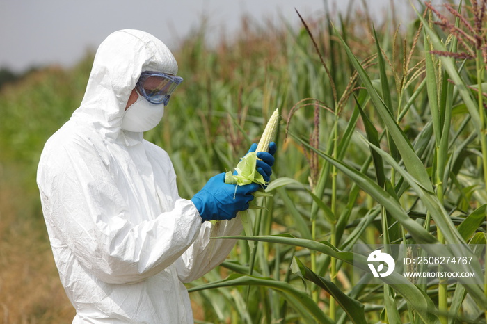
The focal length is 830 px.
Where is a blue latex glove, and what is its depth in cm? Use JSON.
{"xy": [222, 199], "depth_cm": 205.1}
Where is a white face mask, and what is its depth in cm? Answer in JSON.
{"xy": [142, 115], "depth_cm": 212.7}
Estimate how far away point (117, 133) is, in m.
2.106
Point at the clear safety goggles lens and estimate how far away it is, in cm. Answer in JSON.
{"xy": [157, 86], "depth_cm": 212.6}
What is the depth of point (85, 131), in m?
2.059
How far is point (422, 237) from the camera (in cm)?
172.6
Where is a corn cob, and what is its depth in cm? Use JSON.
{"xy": [268, 132], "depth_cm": 209.7}
